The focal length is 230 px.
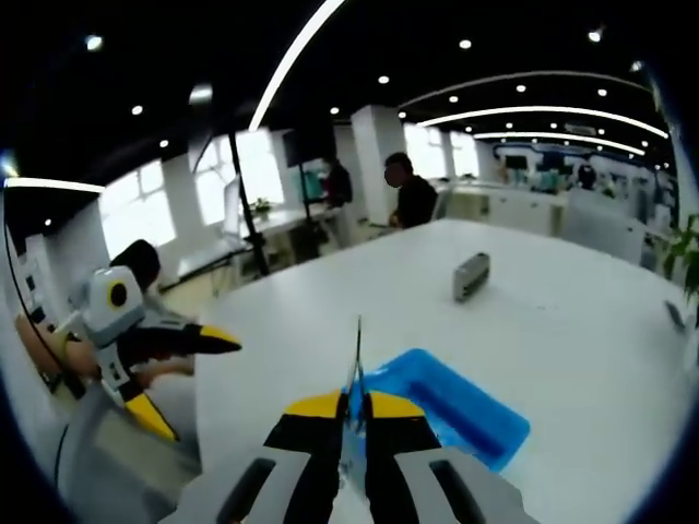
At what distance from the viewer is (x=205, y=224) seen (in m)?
3.359

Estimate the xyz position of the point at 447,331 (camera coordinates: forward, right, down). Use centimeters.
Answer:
(35.5, 15.6, 8.7)

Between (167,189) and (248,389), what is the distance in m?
4.303

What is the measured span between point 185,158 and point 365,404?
4.530 m

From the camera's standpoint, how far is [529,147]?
3607mm

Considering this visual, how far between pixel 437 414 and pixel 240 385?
0.284 meters

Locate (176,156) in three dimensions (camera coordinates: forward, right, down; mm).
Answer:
(2726, -3056, -2119)

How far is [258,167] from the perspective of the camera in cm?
353.5

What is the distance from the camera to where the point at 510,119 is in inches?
131.77

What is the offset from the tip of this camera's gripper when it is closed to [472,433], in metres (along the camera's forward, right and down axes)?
(0.054, 0.122, 0.102)

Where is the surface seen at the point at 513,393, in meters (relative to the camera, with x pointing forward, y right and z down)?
(0.211, 0.201, 0.143)

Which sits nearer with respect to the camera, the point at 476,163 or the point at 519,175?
the point at 519,175

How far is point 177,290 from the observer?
313.9cm

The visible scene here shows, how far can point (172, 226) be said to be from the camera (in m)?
3.047

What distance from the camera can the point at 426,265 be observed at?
61.1 centimetres

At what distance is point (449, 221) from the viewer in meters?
1.070

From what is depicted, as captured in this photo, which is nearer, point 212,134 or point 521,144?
point 212,134

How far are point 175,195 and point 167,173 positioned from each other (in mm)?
477

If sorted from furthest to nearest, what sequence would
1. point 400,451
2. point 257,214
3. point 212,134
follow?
point 257,214
point 212,134
point 400,451

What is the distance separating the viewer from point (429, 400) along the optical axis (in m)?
0.238

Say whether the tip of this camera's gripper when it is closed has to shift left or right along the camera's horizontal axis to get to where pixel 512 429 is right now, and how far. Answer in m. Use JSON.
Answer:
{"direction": "right", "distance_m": 0.138}

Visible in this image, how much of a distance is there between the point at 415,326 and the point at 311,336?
0.184 meters

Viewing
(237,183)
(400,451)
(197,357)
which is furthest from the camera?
(237,183)

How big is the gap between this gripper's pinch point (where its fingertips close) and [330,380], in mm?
198

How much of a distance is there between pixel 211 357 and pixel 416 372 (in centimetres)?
37.4

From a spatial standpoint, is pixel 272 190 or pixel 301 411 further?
pixel 272 190

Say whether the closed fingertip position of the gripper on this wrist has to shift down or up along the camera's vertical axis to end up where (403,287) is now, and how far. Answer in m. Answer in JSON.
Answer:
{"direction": "up", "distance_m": 0.041}
